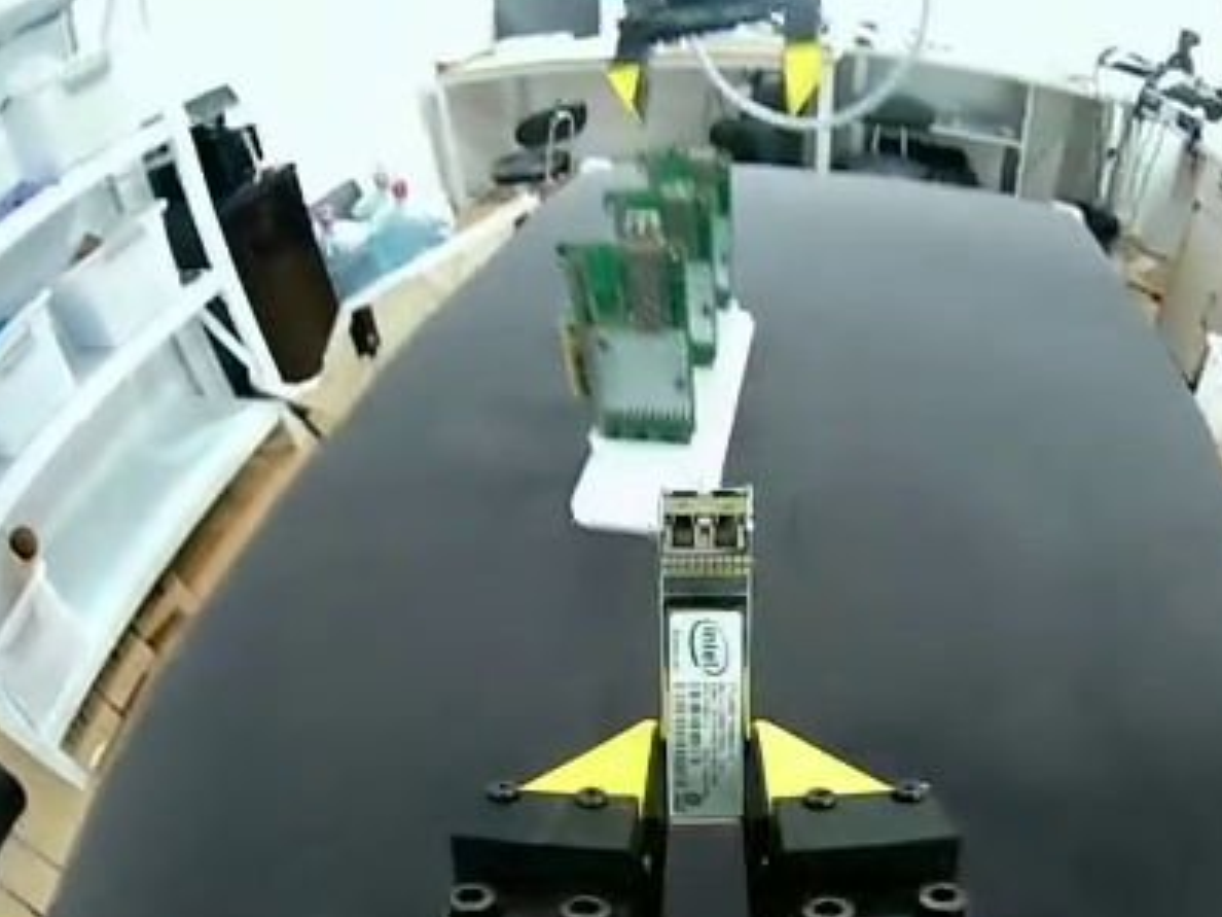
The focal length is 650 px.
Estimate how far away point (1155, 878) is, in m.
0.20
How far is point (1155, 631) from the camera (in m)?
0.29
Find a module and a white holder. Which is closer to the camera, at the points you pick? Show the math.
Module: at (627, 347), depth ≈ 31.8 cm
White holder: at (621, 483), depth ≈ 38.2 cm
Comparison: 31.8 < 38.2
Closer to the camera: module
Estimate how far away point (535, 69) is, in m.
2.28
